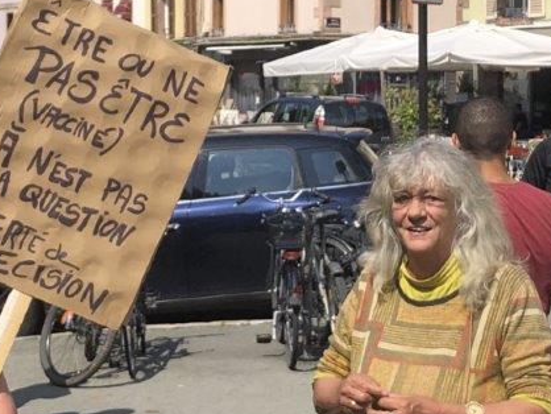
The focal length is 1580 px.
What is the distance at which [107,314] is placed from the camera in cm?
390

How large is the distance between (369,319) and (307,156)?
898 cm

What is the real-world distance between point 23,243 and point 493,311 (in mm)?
1168

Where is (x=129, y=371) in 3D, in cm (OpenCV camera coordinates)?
(-93, 105, 1041)

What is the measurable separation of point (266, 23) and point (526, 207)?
43.7 m

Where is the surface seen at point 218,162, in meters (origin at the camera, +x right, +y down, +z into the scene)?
(-0.46, -0.36, 12.89)

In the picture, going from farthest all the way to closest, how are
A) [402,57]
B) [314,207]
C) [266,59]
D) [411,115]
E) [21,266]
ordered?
[266,59], [411,115], [402,57], [314,207], [21,266]

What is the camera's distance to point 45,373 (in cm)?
1020

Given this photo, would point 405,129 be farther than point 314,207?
Yes

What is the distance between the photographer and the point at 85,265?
391 cm

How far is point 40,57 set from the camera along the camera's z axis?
393 centimetres

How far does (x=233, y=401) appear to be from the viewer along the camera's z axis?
9.63 metres

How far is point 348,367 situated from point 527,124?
1342 inches

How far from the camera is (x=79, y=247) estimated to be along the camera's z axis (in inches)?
154

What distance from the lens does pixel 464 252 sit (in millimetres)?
4034

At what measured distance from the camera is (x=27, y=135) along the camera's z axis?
154 inches

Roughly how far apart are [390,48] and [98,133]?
22.2m

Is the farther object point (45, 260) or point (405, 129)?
point (405, 129)

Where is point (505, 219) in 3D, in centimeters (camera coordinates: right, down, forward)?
(78, 4, 536)

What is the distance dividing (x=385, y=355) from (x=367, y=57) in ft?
72.8

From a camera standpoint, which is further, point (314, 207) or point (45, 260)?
point (314, 207)

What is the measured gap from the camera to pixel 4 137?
12.9 feet

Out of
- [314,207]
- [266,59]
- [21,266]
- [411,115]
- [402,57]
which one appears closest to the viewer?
[21,266]
